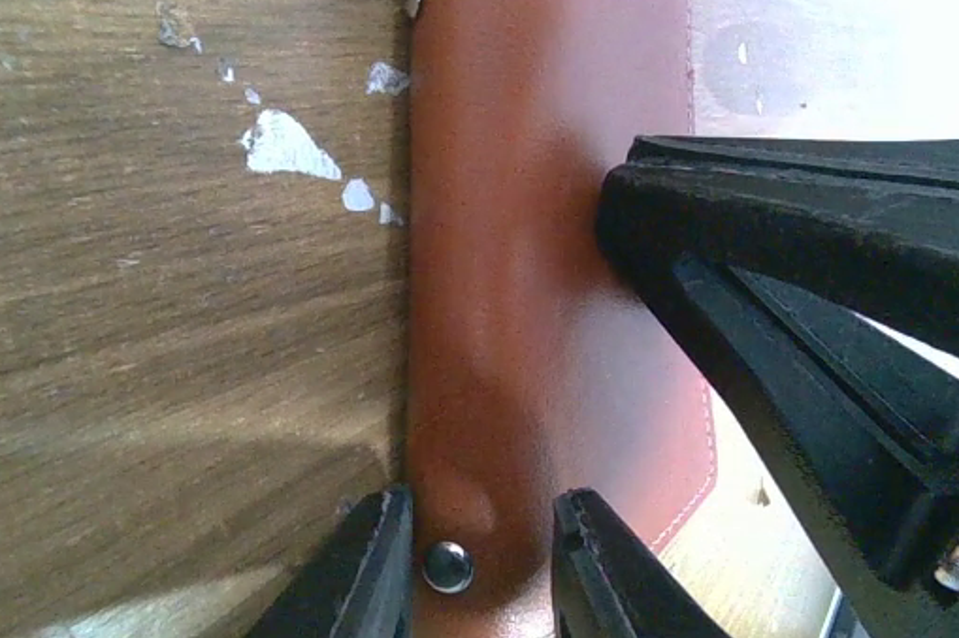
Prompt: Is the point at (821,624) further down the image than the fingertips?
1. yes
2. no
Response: 1

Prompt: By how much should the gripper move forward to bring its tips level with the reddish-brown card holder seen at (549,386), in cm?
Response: 1.3 centimeters

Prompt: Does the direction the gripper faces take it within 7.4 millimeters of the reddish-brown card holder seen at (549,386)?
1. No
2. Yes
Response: 1

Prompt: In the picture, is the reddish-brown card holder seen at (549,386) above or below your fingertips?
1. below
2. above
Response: 2

